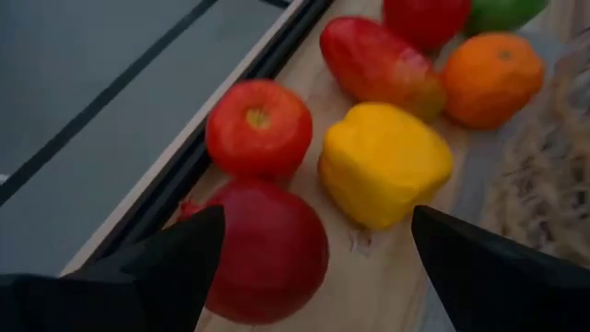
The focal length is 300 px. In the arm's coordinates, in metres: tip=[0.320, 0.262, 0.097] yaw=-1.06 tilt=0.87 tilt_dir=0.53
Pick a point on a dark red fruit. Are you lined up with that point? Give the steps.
Dark red fruit: at (267, 249)
Spot straight below the gripper: (317, 274)
Gap right in the image ≈ -0.023 m
Gap up in the image ≈ -0.004 m
Image right, in the arm's axes = (cos(yaw), sin(yaw)) = (cos(-1.06), sin(-1.06)) = (0.489, -0.872)
Image up, in the arm's axes = (-sin(yaw), cos(yaw)) = (0.872, 0.489)
Move = gap right · image right + gap up · image up = -0.023 · (0.489, -0.872) + (-0.004) · (0.872, 0.489) = (-0.015, 0.018) m
Goal = tip + move = (0.320, 0.262) + (-0.015, 0.018) = (0.305, 0.280) m
Distance to move = √((-0.015)² + 0.018²) = 0.023 m
Lined up (within 0.02 m)? 0.023 ≥ 0.02, so no
